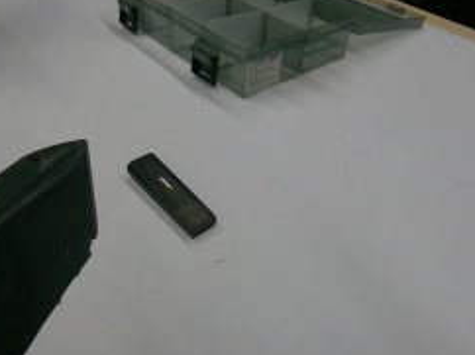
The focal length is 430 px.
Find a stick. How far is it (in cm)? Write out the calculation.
Location: (171, 195)
Edge pixels: (159, 206), (183, 182)
Size in the image = sqrt((183 - 159)^2 + (206 - 182)^2) = 34 px
Physical size ≈ 1.8 cm
Depth = focal length * physical size / size in the image = 430 * 1.8 / 34 = 22.8 cm
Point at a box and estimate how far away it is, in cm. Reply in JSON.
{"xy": [242, 16], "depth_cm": 34.3}
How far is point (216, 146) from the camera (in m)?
0.276
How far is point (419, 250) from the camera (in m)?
0.221
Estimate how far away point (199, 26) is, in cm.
32.4
